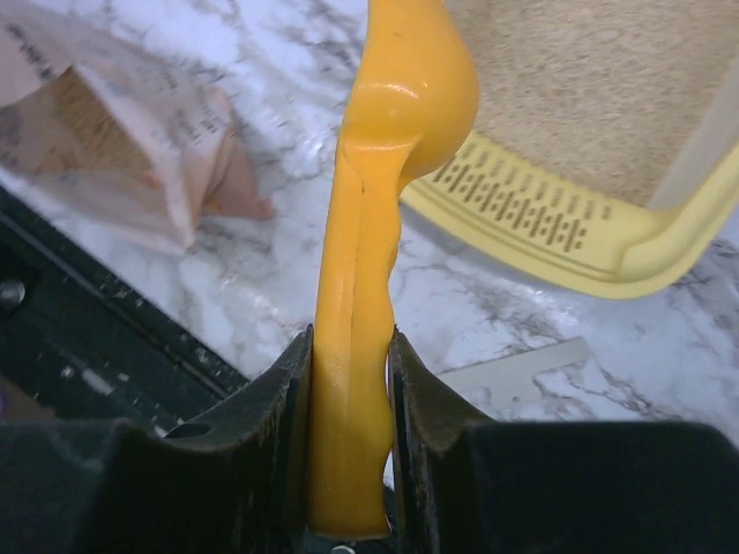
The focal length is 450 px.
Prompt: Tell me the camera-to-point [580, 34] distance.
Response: Estimated at 385 millimeters.

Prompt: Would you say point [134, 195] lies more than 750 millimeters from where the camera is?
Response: No.

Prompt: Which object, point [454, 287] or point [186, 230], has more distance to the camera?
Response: Point [454, 287] lies farther out.

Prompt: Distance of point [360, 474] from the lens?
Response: I'd say 110 millimeters.

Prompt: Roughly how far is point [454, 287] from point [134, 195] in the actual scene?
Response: My estimate is 274 millimeters.

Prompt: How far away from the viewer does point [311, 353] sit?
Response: Maybe 123 millimeters.

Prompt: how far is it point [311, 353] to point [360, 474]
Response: It's about 33 millimeters.

